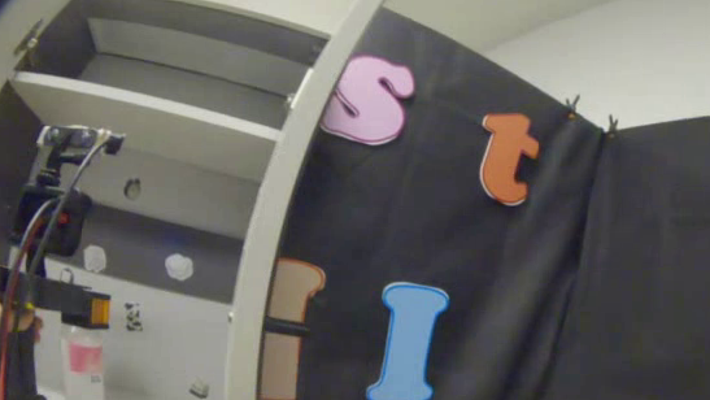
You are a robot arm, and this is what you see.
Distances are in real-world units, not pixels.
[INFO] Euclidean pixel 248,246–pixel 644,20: 163.0 cm
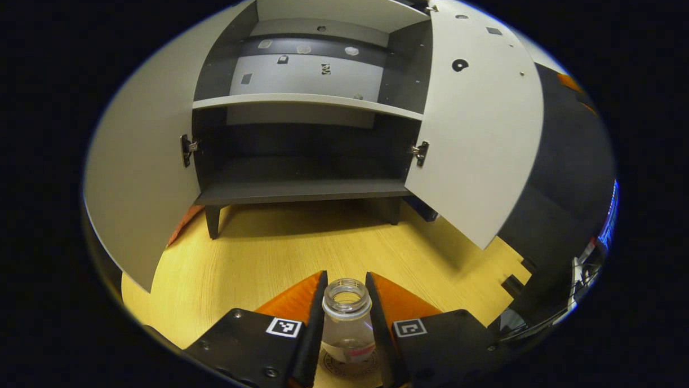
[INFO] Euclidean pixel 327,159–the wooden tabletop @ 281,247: 27.7 cm
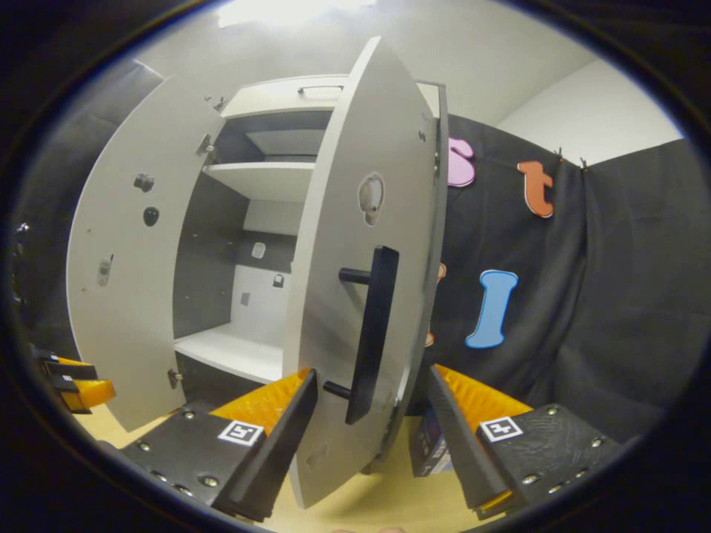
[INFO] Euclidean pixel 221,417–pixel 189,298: 52.5 cm
